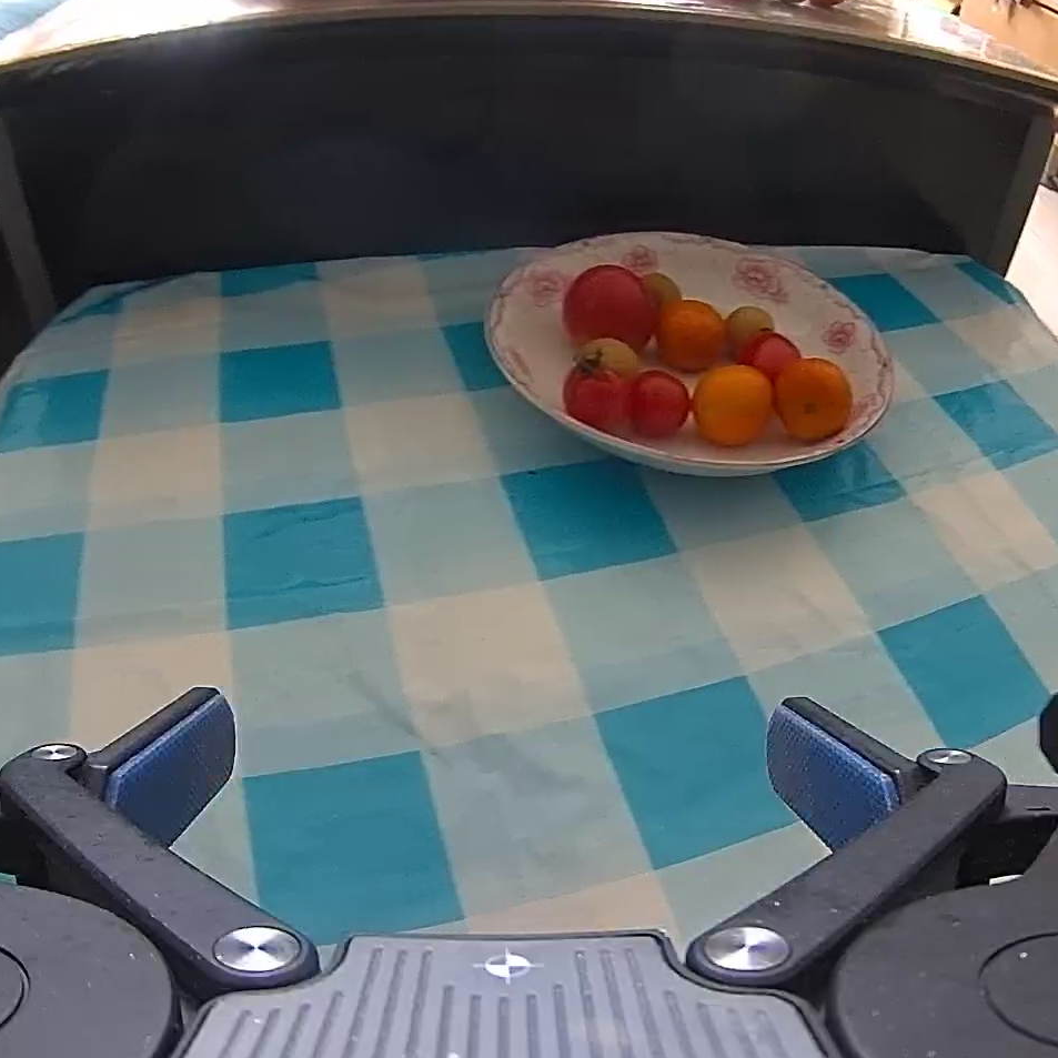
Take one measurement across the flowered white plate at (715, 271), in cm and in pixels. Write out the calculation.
Actual size ≈ 17.6 cm
Edge pixels: (487, 315), (892, 393)
Size in pixels = sqrt((892 - 487)^2 + (393 - 315)^2) = 412 px
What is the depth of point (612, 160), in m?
0.413
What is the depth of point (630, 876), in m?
0.215
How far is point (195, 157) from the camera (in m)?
0.380
